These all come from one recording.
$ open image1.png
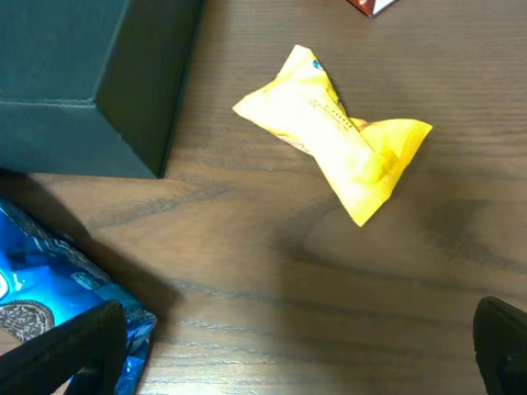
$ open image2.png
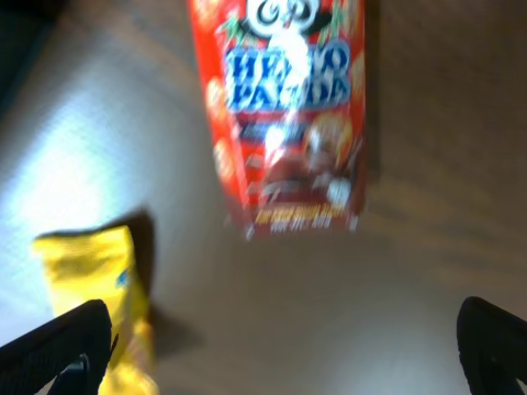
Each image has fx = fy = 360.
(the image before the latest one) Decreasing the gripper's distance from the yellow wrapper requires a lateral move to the right.
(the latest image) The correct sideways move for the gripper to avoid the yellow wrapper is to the right.
